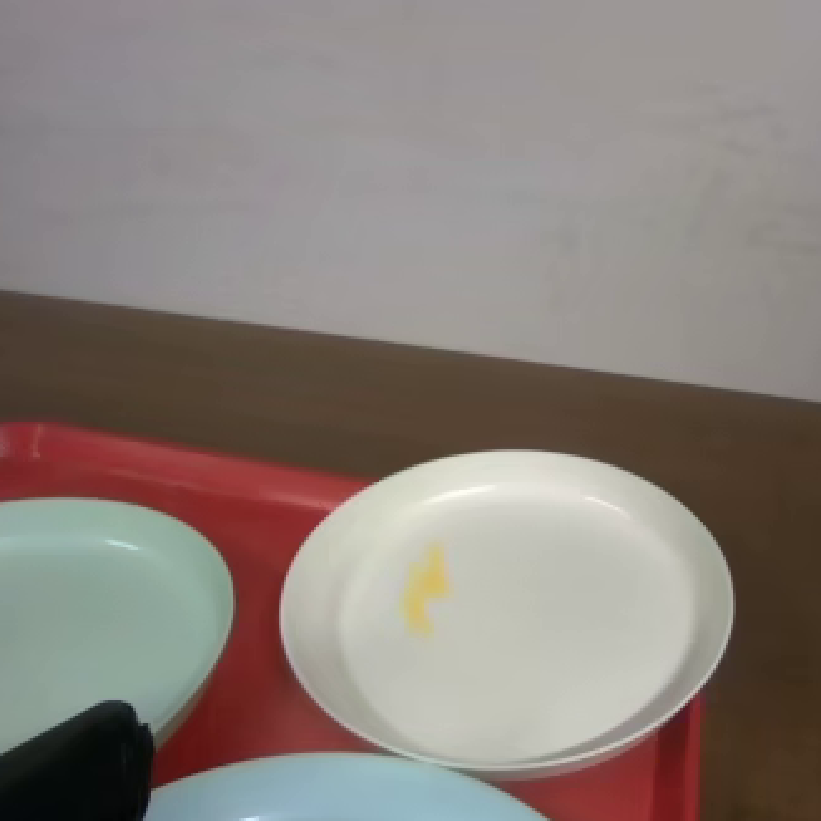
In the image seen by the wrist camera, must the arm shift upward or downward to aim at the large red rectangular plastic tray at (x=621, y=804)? down
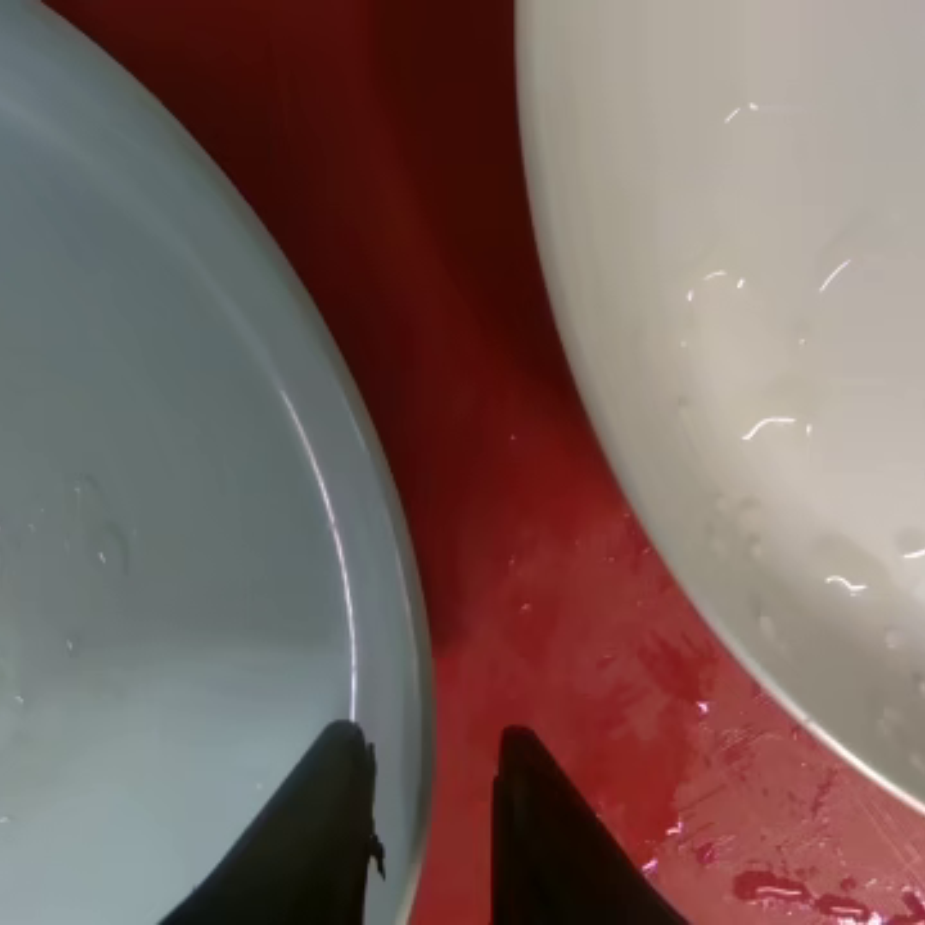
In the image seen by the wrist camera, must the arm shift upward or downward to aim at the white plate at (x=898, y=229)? up
